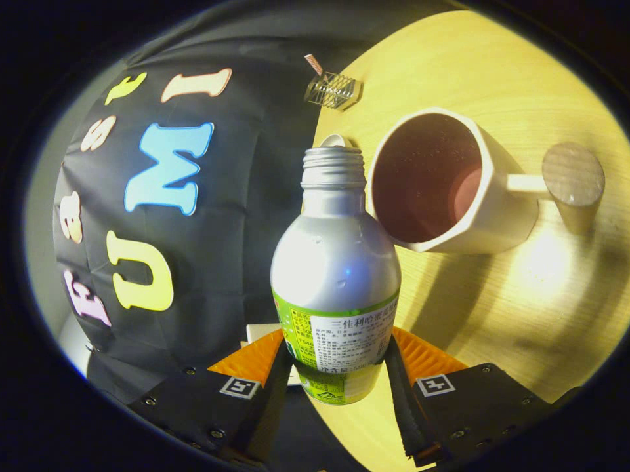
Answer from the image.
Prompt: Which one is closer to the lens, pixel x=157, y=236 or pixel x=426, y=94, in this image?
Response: Pixel x=426, y=94

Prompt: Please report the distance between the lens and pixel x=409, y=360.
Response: ~0.085m

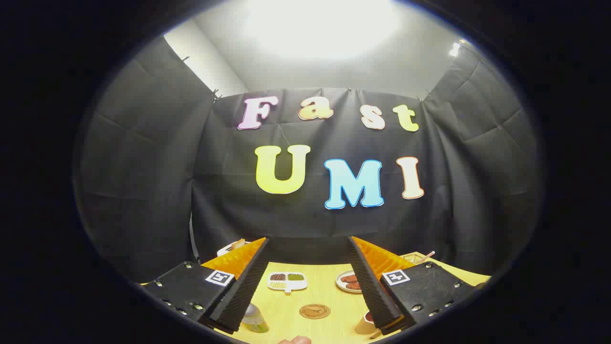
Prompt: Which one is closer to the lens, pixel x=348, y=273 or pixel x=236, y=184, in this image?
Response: Pixel x=348, y=273

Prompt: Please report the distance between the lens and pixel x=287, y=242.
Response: ~0.748m

